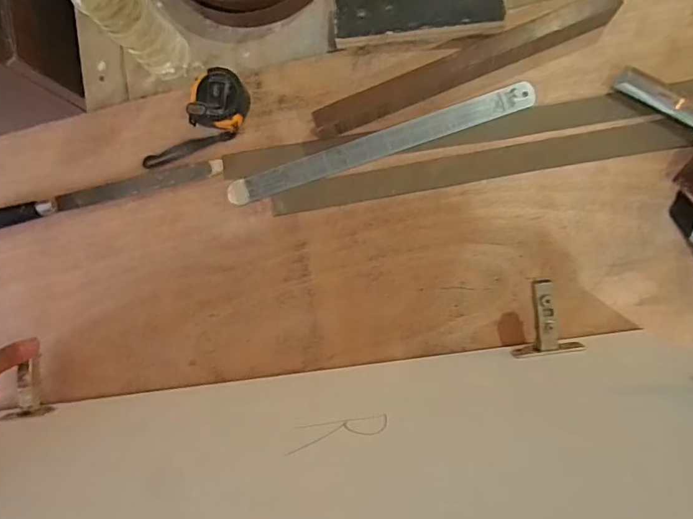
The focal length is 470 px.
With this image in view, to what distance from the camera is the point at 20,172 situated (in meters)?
0.55

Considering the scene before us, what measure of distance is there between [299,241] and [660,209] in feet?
1.19

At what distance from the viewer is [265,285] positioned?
1.684ft

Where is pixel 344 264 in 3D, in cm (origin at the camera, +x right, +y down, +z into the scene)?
(-0.3, 0.6, 50.7)

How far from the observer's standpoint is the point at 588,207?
48.9 centimetres

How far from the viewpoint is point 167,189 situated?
20.64 inches

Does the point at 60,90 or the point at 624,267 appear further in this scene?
the point at 60,90

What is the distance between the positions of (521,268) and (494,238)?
0.132ft

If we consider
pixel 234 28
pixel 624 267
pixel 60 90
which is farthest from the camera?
pixel 60 90

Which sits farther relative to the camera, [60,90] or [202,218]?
[60,90]

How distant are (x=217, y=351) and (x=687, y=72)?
0.56 meters

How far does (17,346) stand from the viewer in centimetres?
49.4

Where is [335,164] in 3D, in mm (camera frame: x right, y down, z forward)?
(-12, -103, 511)

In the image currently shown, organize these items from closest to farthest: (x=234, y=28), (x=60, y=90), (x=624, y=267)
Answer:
(x=624, y=267)
(x=234, y=28)
(x=60, y=90)

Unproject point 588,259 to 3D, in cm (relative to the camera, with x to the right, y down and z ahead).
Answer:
(24.2, 0.0, 48.6)

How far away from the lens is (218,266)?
51.6 centimetres

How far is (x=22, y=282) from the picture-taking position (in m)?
0.54

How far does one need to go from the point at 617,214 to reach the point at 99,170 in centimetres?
56.6

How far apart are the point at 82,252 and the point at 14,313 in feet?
0.37

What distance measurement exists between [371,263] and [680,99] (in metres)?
0.34

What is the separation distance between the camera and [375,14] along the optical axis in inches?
19.81

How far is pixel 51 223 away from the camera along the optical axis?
0.53 metres

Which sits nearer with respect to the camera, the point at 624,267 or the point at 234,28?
the point at 624,267
